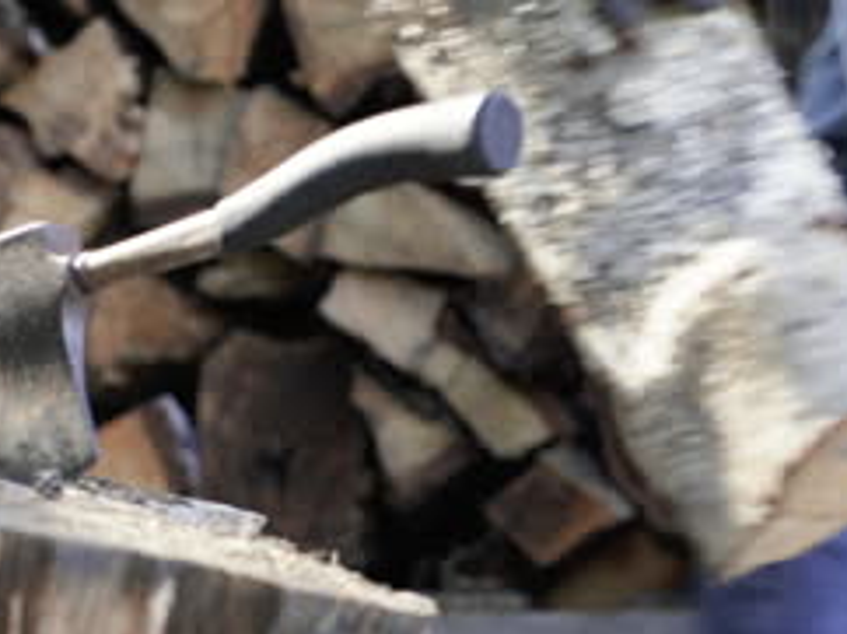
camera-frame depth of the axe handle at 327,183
Approximately 5.7 feet.

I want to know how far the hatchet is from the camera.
Approximately 5.8 feet.

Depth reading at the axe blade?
Approximately 6.1 feet.

